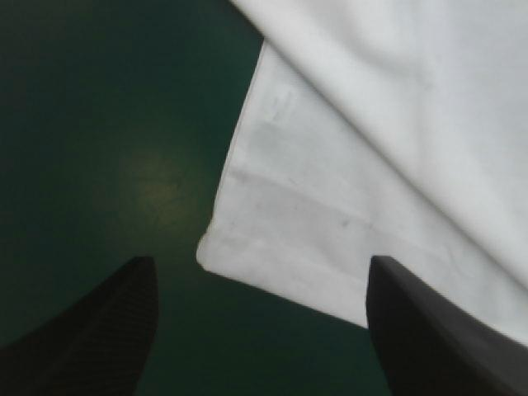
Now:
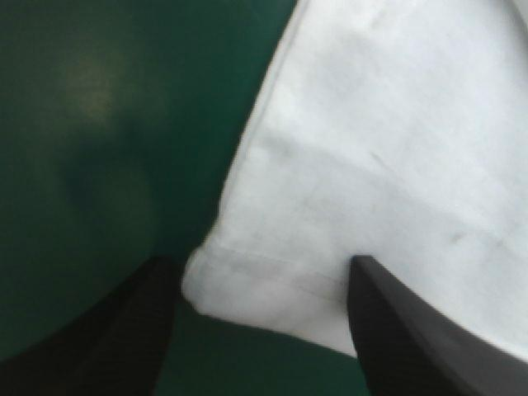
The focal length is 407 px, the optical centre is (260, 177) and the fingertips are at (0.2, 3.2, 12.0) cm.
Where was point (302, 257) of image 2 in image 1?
[259, 237]
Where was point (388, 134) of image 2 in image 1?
[294, 168]
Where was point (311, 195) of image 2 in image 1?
[260, 201]
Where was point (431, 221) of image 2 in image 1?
[327, 214]
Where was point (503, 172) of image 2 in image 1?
[360, 185]
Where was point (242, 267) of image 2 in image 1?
[226, 242]
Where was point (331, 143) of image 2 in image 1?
[266, 173]
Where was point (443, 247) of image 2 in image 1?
[338, 229]
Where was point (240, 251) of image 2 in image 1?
[225, 232]
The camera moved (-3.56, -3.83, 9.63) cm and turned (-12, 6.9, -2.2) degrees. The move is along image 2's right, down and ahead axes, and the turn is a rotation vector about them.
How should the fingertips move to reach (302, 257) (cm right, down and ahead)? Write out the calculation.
Same point in image 1: (259, 237)
Lens distortion: small
With the camera's turn undone = (259, 237) rotated by (12, -6.9, 2.2) degrees = (209, 150)
Parallax in y = 150 − 257 = -107 px
Pixels from centre = 150 − 177 = -27 px
Depth = (focal length × move down − pixels from centre × move ahead) ÷ parallax = (407 × (-3.83) − (-27) × 9.63) ÷ (-107) = (-1558.81 − (-260.01)) ÷ (-107) = -1298.8 ÷ (-107) = 12.1 cm
Right of the camera = (x − centre x) × depth ÷ focal length = (302 − 260) × 12.1 ÷ 407 = 1.2 cm
Down from the camera = (y − centre y) × depth ÷ focal length = (257 − 177) × 12.1 ÷ 407 = 2.4 cm
From the fingertips = (right, down, depth) − fingertips = (1.2, 2.4, 12.1) − (0.2, 3.2, 12.0) = (1.0, -0.8, 0.1) cm
Would the fingertips close on that exact spot? yes
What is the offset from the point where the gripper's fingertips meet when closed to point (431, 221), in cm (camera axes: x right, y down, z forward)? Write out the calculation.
Same point in image 1: (327, 214)
Lens distortion: small
With the camera's turn undone = (327, 214) rotated by (12, -6.9, 2.2) degrees = (278, 130)
Parallax in x = 278 − 431 = -153 px
Pixels from centre = 278 − 260 = 18 px
Depth = (focal length × move right − pixels from centre × move ahead) ÷ parallax = (407 × (-3.56) − 18 × 9.63) ÷ (-153) = (-1448.92 − 173.34) ÷ (-153) = -1622.26 ÷ (-153) = 10.6 cm
Right of the camera = (x − centre x) × depth ÷ focal length = (431 − 260) × 10.6 ÷ 407 = 4.5 cm
Down from the camera = (y − centre y) × depth ÷ focal length = (221 − 177) × 10.6 ÷ 407 = 1.1 cm
From the fingertips = (right, down, depth) − fingertips = (4.5, 1.1, 10.6) − (0.2, 3.2, 12.0) = (4.3, -2.1, -1.4) cm
Would the fingertips close on that exact spot? no
